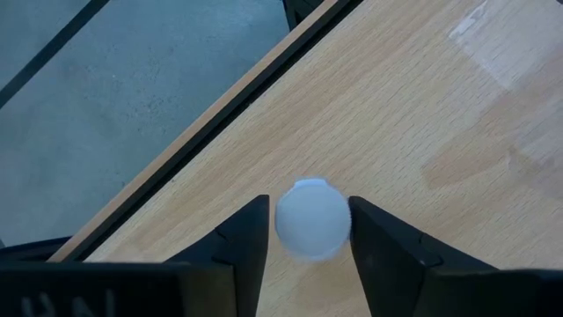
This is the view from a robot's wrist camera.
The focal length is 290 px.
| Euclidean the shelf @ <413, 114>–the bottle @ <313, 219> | 96 millimeters |
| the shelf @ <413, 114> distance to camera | 154 millimeters |
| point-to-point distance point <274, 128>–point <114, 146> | 1205 millimeters |
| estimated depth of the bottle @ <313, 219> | 95 millimeters |
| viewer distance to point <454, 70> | 153 millimeters |
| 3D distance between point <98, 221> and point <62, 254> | 38 millimeters |
